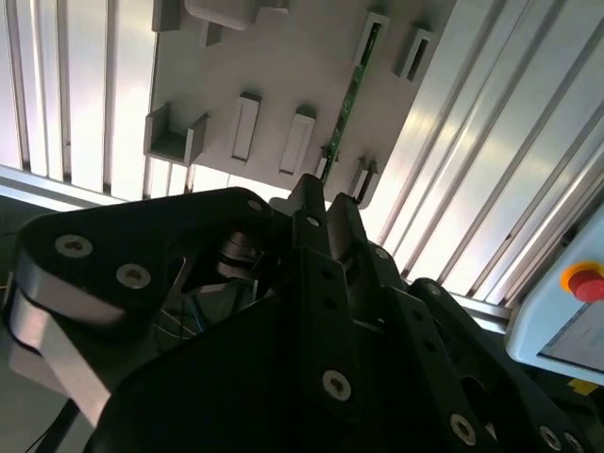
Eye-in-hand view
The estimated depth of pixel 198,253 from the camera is 0.101 meters.
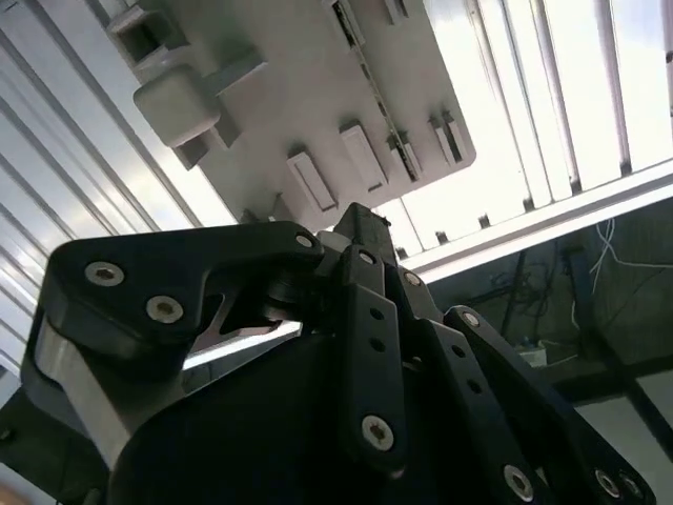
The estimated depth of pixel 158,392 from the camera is 0.073 meters.
